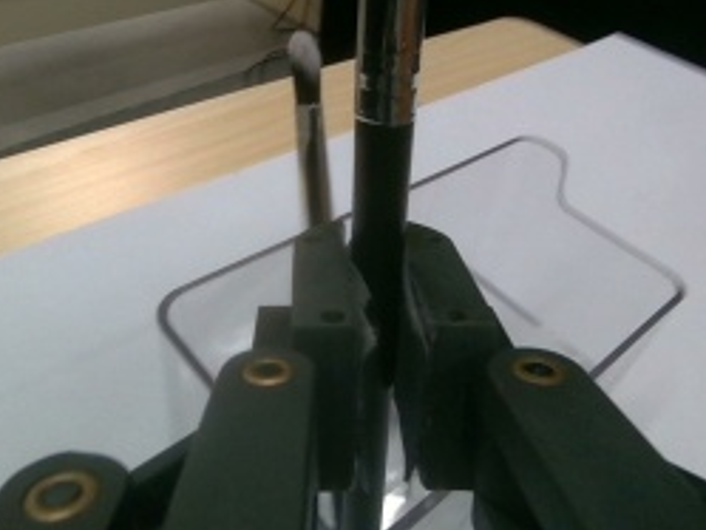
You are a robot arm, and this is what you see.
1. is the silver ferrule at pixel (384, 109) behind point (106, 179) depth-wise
Nope
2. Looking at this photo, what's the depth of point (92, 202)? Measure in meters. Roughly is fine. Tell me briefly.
Seen from the camera, point (92, 202) lies at a depth of 0.32 meters.
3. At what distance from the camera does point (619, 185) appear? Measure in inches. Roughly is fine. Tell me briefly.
The depth of point (619, 185) is 14 inches.
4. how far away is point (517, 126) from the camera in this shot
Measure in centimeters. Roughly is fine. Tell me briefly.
Point (517, 126) has a depth from the camera of 40 centimeters.
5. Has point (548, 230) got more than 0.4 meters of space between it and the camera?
Nope
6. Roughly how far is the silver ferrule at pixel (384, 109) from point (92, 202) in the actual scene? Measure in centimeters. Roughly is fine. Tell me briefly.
The 3D distance between the silver ferrule at pixel (384, 109) and point (92, 202) comes to 28 centimeters.
